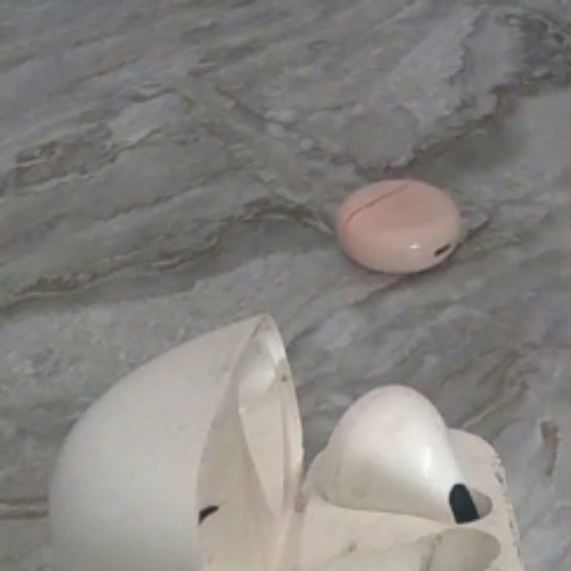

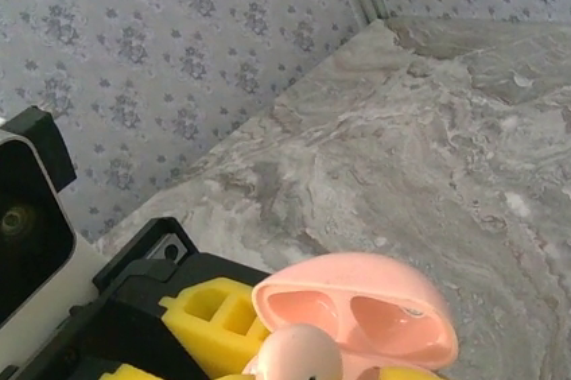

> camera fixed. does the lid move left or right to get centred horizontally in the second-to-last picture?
Right.
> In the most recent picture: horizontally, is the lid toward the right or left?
Right.
